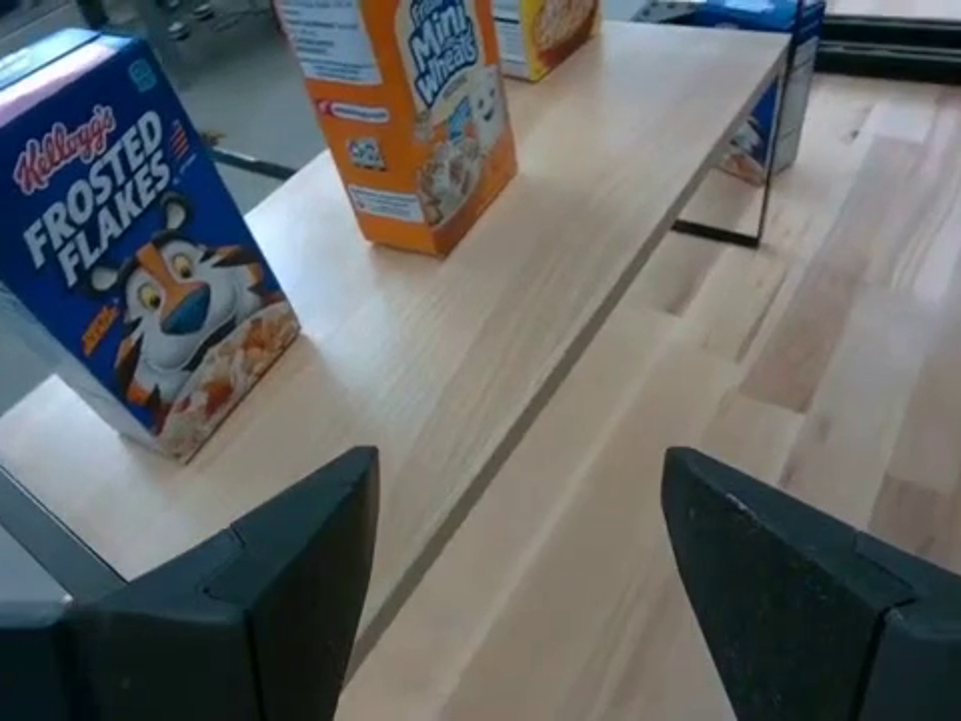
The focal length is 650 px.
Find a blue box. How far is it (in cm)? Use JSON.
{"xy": [105, 261], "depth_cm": 18.4}
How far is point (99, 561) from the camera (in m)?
0.170
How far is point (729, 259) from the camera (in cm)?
45.4
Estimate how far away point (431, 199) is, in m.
0.258
